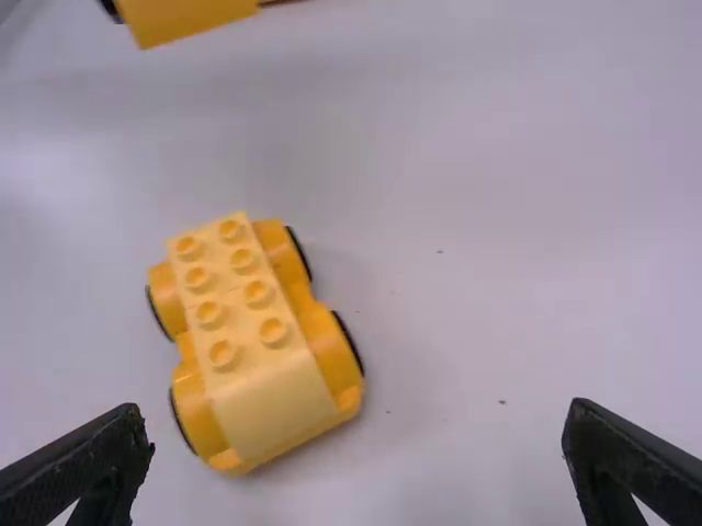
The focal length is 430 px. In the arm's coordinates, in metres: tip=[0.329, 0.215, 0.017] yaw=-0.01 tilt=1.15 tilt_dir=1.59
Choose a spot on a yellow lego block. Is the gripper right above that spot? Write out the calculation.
Yellow lego block: pixel (269, 375)
Spot straight below the gripper: (369, 488)
Offset right in the image ≈ -0.027 m
Offset up in the image ≈ 0.023 m
Image right, in the arm's axes = (cos(yaw), sin(yaw)) = (cos(-0.01), sin(-0.01)) = (1.000, -0.010)
Image up, in the arm's axes = (-sin(yaw), cos(yaw)) = (0.010, 1.000)
Move = offset right × image right + offset up × image up = -0.027 × (1.000, -0.010) + 0.023 × (0.010, 1.000) = (-0.027, 0.023) m
New position = tip + move = (0.329, 0.215) + (-0.027, 0.023) = (0.302, 0.238) m
Distance to move = √((-0.027)² + 0.023²) = 0.035 m
Lined up (within 0.02 m)? 0.035 ≥ 0.02, so no
